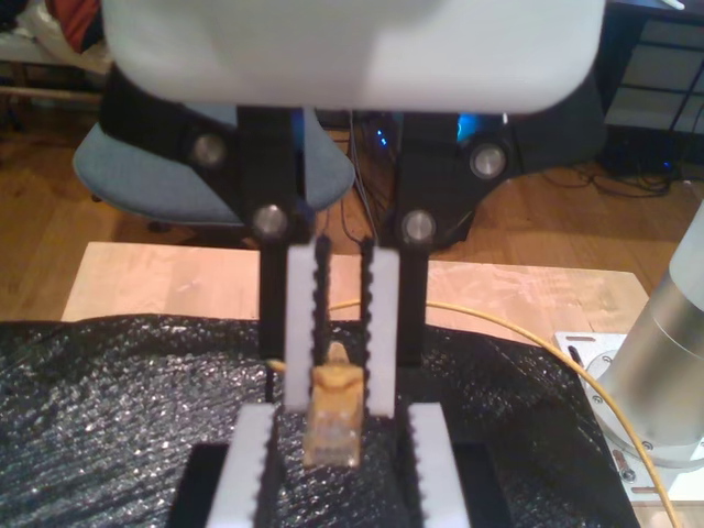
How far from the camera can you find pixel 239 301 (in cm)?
64.4

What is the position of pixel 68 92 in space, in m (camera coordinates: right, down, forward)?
(-0.837, -0.518, 1.990)

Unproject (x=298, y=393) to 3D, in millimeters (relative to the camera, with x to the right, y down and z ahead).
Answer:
(-12, 28, 150)

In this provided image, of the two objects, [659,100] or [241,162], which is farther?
[659,100]

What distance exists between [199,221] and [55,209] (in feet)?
2.839

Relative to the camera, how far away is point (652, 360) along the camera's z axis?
0.540 meters

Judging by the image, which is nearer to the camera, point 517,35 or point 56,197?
point 517,35

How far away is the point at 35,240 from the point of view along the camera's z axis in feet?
5.632

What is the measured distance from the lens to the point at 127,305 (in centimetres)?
62.1

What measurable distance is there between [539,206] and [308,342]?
210.6cm

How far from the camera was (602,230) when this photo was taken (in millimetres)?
2095

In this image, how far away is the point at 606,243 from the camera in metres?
2.047

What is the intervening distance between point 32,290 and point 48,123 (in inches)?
29.69

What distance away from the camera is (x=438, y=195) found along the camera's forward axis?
0.459ft

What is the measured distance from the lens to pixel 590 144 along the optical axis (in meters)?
0.135

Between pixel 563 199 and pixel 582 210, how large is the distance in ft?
0.236

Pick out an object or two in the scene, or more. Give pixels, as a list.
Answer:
- yellow network cable [517,330]

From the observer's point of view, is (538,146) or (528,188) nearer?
(538,146)
